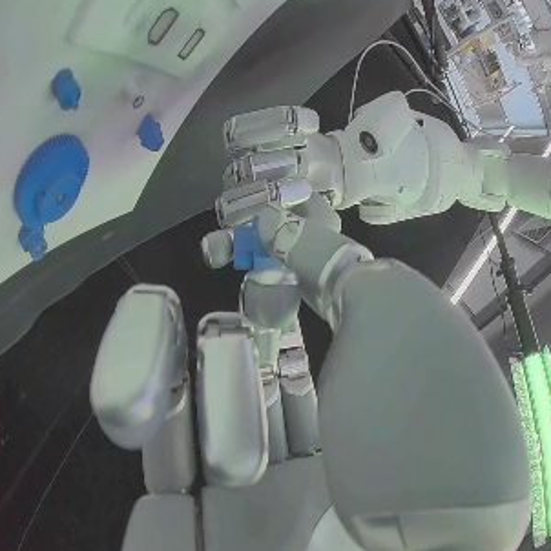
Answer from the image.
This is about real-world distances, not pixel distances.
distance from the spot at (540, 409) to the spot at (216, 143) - 0.813 m
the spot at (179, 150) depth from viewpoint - 0.309 m
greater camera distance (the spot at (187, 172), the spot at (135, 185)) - the spot at (187, 172)
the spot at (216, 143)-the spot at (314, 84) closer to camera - the spot at (216, 143)
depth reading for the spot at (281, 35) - 0.250 m
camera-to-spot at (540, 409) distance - 0.299 m
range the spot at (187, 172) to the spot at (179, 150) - 0.081 m
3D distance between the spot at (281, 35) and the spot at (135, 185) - 0.221 m
